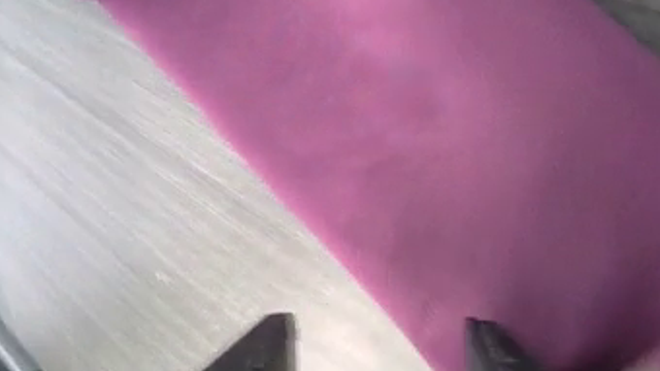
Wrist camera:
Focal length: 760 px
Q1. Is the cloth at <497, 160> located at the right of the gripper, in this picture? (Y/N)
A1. Y.

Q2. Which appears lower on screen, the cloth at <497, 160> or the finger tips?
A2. The finger tips.

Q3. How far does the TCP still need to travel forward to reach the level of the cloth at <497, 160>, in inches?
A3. About 0.8in.

